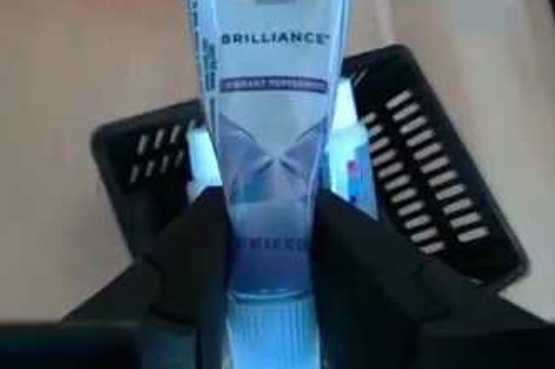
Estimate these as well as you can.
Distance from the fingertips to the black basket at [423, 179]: 17 cm.
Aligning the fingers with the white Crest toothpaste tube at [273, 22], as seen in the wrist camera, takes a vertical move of 4 cm up.
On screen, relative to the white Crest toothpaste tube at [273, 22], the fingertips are lower.
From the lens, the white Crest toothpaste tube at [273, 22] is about 9 cm away.
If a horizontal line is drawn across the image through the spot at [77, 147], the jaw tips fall below it.
